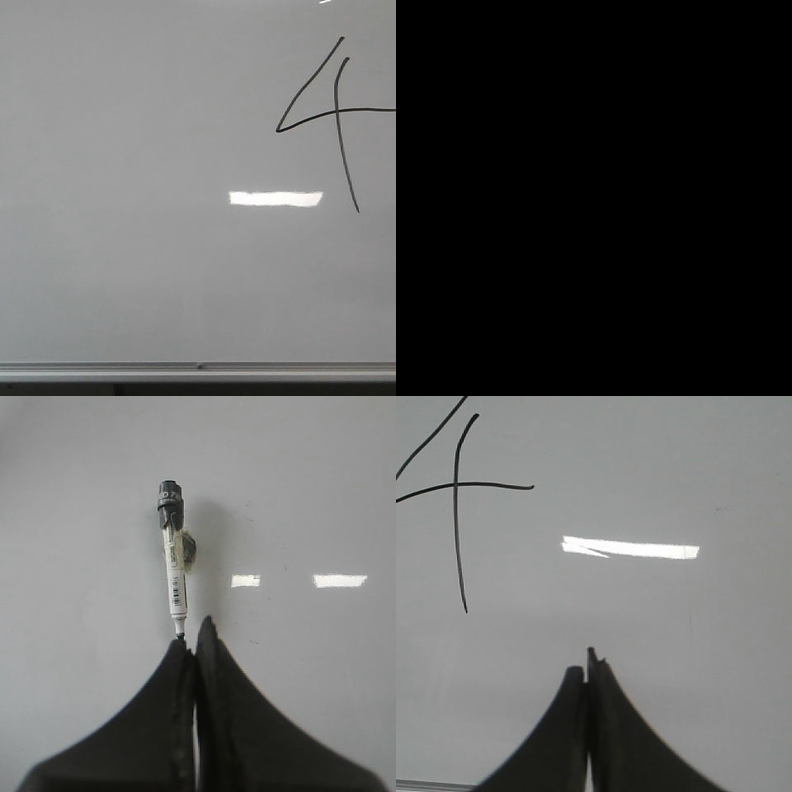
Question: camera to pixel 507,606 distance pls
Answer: It's about 34.2 cm away.

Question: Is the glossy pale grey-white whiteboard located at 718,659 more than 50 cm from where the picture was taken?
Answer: No.

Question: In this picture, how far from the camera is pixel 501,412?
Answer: That's 33.6 cm.

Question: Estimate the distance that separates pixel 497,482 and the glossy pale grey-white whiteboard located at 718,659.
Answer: Estimated: 23.3 cm.

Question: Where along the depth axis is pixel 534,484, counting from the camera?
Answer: 33.8 cm.

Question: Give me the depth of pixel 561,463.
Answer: It's 33.7 cm away.

